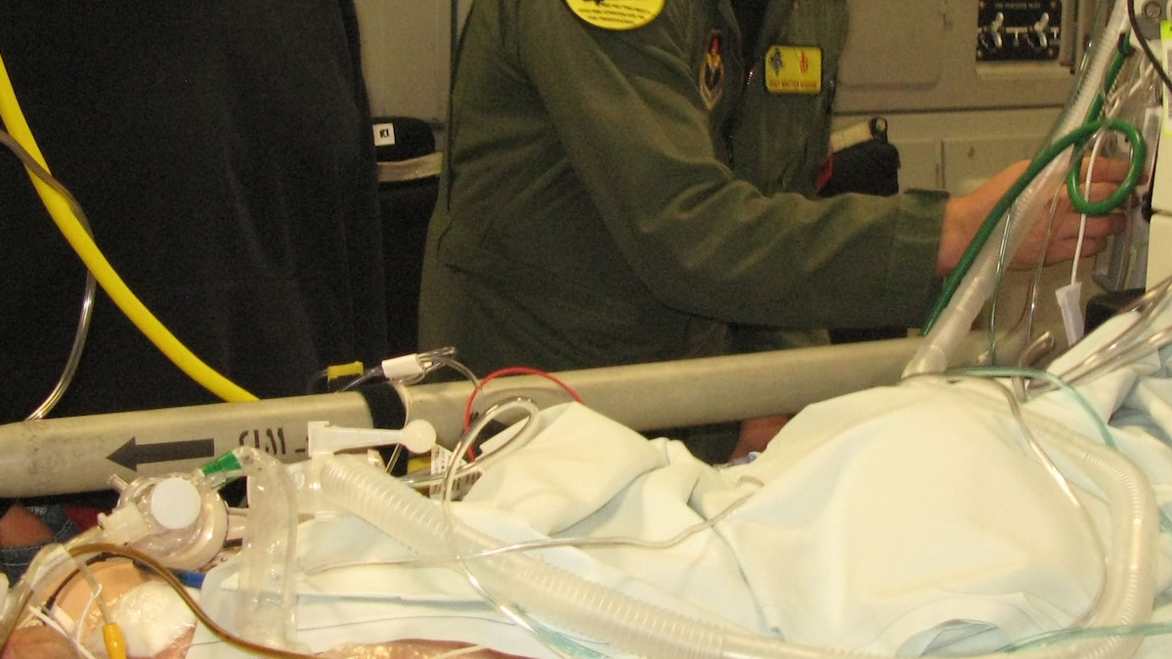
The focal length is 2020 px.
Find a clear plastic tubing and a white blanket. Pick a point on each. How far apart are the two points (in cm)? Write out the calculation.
Clear plastic tubing: pixel (724, 637), depth ~ 146.2 cm
White blanket: pixel (887, 518), depth ~ 152.8 cm
Difference across the image ~ 14.4 cm
Depth difference = 152.8 - 146.2 = 6.6 cm
Total distance = sqrt(difference across the image**2 + depth difference**2) = sqrt(14.4**2 + 6.6**2) = 15.8 cm
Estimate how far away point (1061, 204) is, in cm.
212.1
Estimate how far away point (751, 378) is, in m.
1.97
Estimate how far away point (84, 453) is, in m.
1.72
